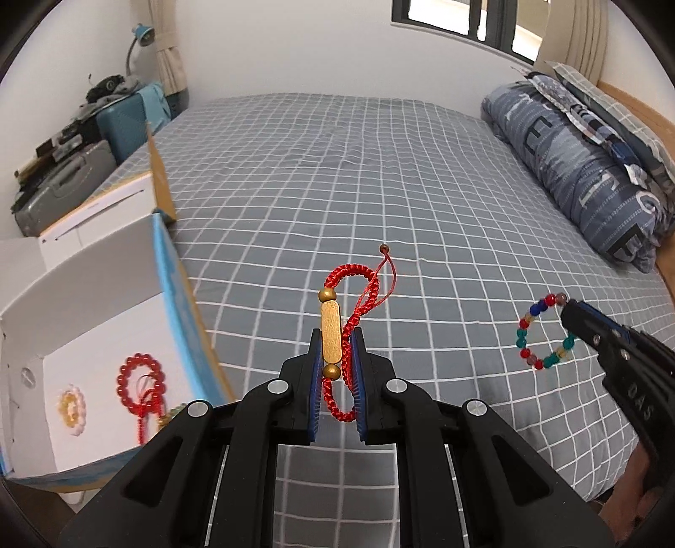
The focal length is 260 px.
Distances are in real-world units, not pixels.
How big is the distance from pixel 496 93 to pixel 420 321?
3.738 feet

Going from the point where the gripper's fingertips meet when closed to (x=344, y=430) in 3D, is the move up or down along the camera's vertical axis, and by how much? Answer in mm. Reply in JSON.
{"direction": "down", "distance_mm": 111}

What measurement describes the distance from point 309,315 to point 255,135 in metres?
0.705

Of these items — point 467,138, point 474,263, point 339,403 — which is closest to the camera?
point 339,403

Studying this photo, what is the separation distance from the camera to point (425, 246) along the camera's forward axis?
1.287 feet

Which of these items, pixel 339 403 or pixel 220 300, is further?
pixel 220 300

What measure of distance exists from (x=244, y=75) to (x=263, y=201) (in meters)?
0.916

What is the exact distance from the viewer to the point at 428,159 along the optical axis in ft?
2.155

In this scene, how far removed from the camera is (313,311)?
0.993ft

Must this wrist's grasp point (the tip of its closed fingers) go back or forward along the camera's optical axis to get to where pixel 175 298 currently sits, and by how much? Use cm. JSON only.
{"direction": "forward", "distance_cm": 4.8}

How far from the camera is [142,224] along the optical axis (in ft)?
0.751

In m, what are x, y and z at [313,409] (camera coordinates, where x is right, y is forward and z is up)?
(-0.007, 0.070, -0.040)

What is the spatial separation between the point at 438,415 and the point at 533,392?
29.6 centimetres

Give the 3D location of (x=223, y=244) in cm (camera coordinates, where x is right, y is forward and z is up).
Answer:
(-17.4, 37.5, 5.0)

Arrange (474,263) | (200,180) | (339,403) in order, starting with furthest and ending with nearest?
1. (200,180)
2. (474,263)
3. (339,403)

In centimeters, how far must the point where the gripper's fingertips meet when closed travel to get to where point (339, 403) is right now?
13.6

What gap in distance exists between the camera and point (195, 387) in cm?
13.1

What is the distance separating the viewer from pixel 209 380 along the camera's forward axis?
0.163 metres

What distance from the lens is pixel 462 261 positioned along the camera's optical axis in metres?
0.373

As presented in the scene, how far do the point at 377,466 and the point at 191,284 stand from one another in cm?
31.5

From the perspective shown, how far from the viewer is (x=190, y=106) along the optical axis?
96.7cm

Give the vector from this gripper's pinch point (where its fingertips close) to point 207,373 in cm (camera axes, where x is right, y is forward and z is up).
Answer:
(-9.8, 4.0, -3.9)

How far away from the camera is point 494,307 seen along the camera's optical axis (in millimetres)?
314

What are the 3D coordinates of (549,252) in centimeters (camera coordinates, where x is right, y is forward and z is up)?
(44.6, 40.5, 5.1)

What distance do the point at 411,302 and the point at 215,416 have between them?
28.4 cm

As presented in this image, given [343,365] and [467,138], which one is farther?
[467,138]

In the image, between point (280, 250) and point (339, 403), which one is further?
point (280, 250)
